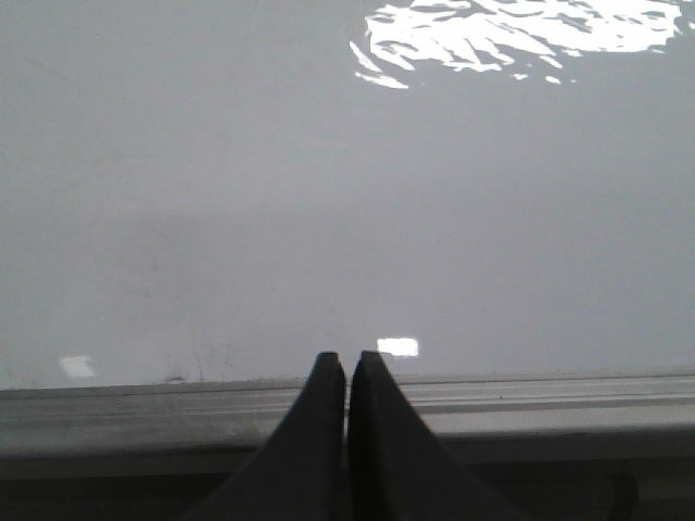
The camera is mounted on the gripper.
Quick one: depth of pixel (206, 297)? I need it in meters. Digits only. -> 0.179
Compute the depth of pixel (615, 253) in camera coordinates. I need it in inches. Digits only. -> 7.0
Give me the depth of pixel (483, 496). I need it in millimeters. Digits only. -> 67
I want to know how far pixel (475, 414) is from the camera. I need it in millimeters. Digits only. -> 164
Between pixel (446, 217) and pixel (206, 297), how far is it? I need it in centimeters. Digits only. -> 8.5
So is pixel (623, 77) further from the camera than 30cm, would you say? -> no
